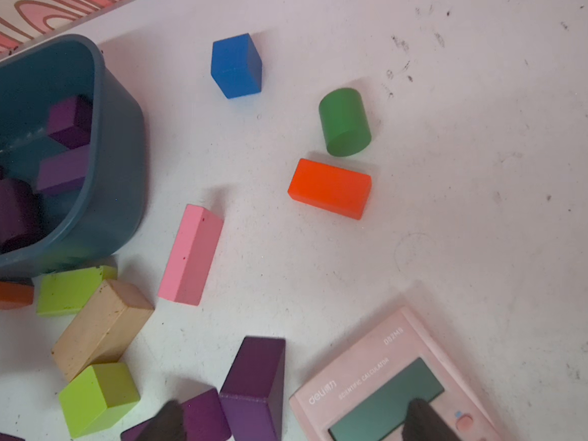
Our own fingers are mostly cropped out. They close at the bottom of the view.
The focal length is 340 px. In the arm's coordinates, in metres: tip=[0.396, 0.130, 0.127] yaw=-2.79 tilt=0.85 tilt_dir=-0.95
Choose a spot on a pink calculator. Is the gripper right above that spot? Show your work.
Pink calculator: at (351, 402)
Where the gripper would land: (345, 391)
Offset right in the picture ≈ 0.002 m
Offset up in the picture ≈ -0.005 m
Picture right, in the arm's axes = (cos(yaw), sin(yaw)) = (cos(-2.79), sin(-2.79)) = (-0.939, -0.344)
Picture up, in the arm's axes = (-sin(yaw), cos(yaw)) = (0.344, -0.939)
Move = offset right × picture right + offset up × picture up = 0.002 × (-0.939, -0.344) + (-0.005) × (0.344, -0.939) = (-0.004, 0.004) m
Target = tip + move = (0.396, 0.130) + (-0.004, 0.004) = (0.392, 0.134) m
Length of the move = √((-0.004)² + 0.004²) = 0.006 m
Lined up (within 0.02 m)? 0.006 < 0.02, so yes
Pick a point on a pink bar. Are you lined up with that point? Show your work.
Pink bar: at (196, 240)
Where the gripper would land: (345, 391)
Offset right in the picture ≈ -0.095 m
Offset up in the picture ≈ 0.084 m
Picture right, in the arm's axes = (cos(yaw), sin(yaw)) = (cos(-2.79), sin(-2.79)) = (-0.939, -0.344)
Picture up, in the arm's axes = (-sin(yaw), cos(yaw)) = (0.344, -0.939)
Move = offset right × picture right + offset up × picture up = -0.095 × (-0.939, -0.344) + 0.084 × (0.344, -0.939) = (0.118, -0.046) m
Target = tip + move = (0.396, 0.130) + (0.118, -0.046) = (0.514, 0.084) m
Length of the move = √(0.118² + (-0.046)²) = 0.127 m
Lined up (within 0.02 m)? 0.127 ≥ 0.02, so no
